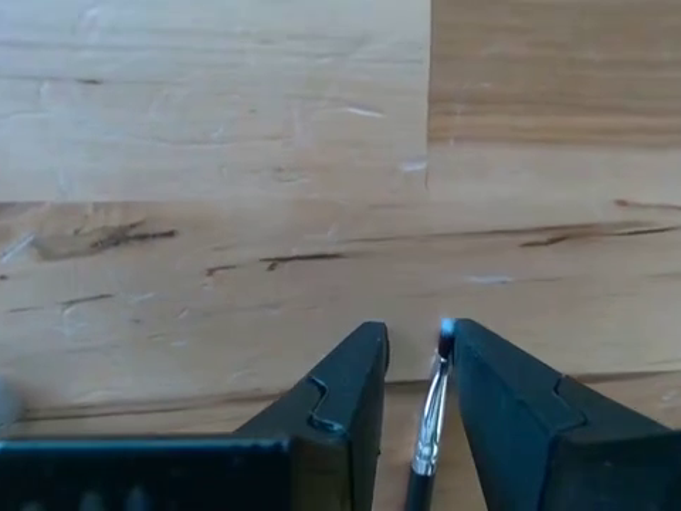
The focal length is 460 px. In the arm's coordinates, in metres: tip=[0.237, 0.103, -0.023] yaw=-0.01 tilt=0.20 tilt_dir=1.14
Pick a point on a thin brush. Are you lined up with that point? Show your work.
Thin brush: pixel (429, 425)
Going straight down, the gripper lands at: (426, 335)
Offset right in the picture: about 0.000 m
Offset up in the picture: about -0.019 m
Picture right, in the arm's axes = (cos(yaw), sin(yaw)) = (cos(-0.01), sin(-0.01)) = (1.000, -0.010)
Picture up, in the arm's axes = (-sin(yaw), cos(yaw)) = (0.010, 1.000)
Move = offset right * picture right + offset up * picture up = 0.000 * (1.000, -0.010) + (-0.019) * (0.010, 1.000) = (0.000, -0.019) m
New position = tip + move = (0.237, 0.103) + (0.000, -0.019) = (0.237, 0.084) m
Distance to move = sqrt(0.000^2 + (-0.019)^2) = 0.019 m
Lined up (within 0.02 m)? 0.019 < 0.02, so yes
